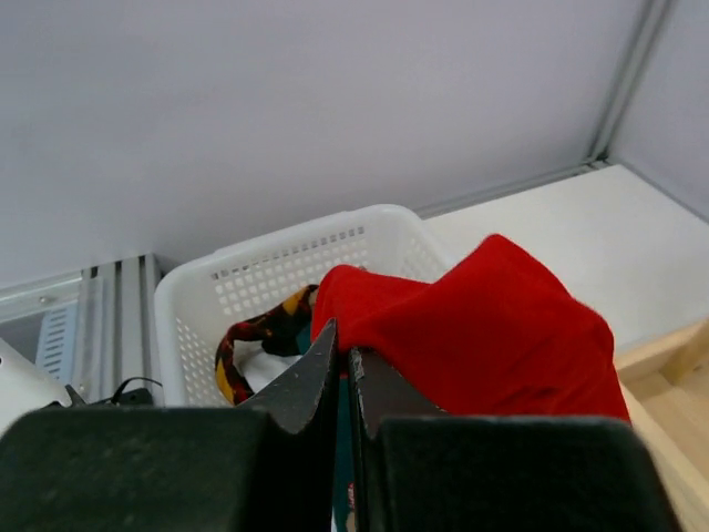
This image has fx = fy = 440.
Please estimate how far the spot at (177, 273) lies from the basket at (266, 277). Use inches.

The real-world distance between the spot at (177, 273) and the basket at (266, 277) is approximately 3.4 inches.

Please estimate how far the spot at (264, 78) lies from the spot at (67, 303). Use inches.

The real-world distance between the spot at (264, 78) and the spot at (67, 303) is approximately 14.0 inches.

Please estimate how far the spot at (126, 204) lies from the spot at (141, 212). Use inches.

The real-world distance between the spot at (126, 204) and the spot at (141, 212) is approximately 0.7 inches.

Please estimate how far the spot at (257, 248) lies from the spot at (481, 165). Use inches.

The real-world distance between the spot at (257, 248) and the spot at (481, 165) is approximately 16.1 inches.

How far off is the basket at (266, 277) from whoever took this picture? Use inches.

The distance from the camera to the basket at (266, 277) is 17.5 inches.

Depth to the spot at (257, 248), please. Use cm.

The depth of the spot at (257, 248) is 42.5 centimetres.

